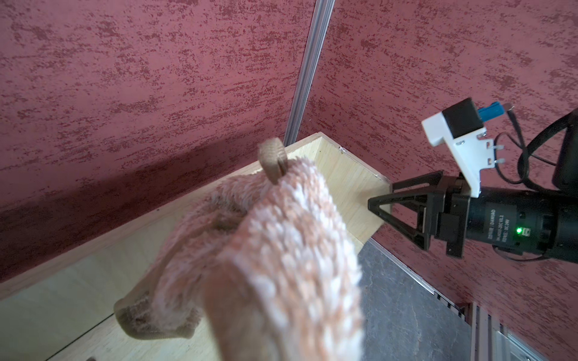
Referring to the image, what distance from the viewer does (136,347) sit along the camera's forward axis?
7.50 inches

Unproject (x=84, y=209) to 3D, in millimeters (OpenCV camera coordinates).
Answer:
(-359, 50, 358)

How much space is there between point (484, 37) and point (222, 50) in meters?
0.494

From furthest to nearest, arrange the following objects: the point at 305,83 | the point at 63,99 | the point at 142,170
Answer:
1. the point at 305,83
2. the point at 142,170
3. the point at 63,99

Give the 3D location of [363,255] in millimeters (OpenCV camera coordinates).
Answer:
(234, 219, 621)

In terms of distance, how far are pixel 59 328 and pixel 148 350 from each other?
0.077 metres

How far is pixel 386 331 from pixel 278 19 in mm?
722

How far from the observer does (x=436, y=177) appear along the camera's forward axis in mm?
259

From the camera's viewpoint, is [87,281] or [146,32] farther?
[146,32]

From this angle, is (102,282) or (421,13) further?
(421,13)

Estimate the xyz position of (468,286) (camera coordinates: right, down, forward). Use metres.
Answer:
(0.523, 0.290, 0.582)

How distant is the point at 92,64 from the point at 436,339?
842 millimetres

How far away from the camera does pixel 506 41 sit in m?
0.365

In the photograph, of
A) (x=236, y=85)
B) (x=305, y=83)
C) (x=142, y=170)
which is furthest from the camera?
(x=305, y=83)

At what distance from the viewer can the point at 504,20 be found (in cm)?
35.7

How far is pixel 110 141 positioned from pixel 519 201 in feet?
1.743

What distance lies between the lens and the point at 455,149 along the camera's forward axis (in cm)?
21.4

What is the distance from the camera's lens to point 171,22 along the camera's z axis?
0.989 ft

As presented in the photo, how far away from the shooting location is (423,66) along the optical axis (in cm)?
45.2

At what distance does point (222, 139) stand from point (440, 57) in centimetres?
52.2

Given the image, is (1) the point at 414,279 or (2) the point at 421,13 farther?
(1) the point at 414,279

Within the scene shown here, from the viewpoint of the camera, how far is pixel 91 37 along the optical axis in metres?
0.248

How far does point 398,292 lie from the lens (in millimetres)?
560
